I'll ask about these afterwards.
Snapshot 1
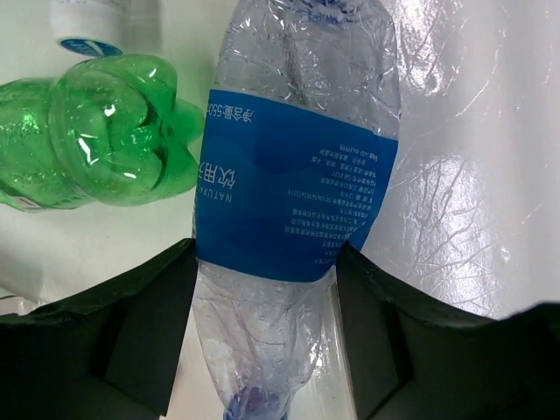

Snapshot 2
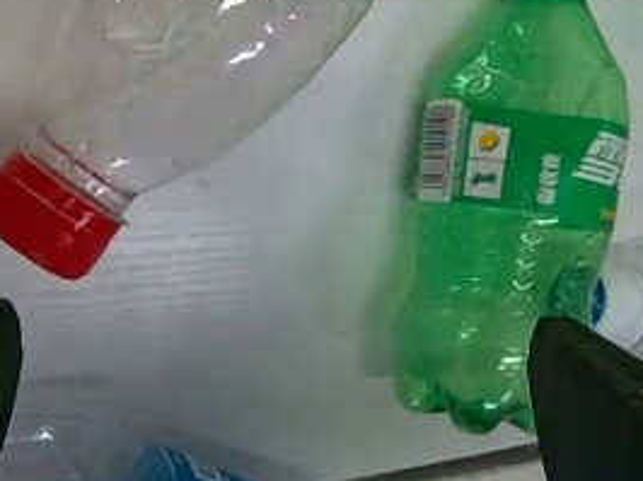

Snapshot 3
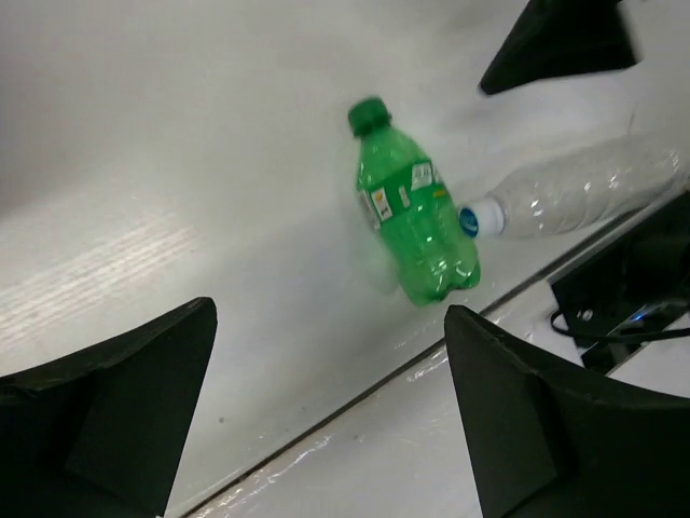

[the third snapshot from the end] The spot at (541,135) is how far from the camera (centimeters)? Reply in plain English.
Around 15.7 cm.
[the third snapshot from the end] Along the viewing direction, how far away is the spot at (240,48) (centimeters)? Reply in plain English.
11.7 cm, roughly.
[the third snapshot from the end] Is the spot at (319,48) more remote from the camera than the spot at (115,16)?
No.
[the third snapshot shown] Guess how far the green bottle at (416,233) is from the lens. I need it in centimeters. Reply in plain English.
Depth: 29.7 cm.
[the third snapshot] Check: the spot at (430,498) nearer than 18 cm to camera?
No.
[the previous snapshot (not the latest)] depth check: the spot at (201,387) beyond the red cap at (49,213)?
Yes.
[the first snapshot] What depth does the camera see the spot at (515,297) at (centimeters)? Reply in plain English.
16.7 cm.
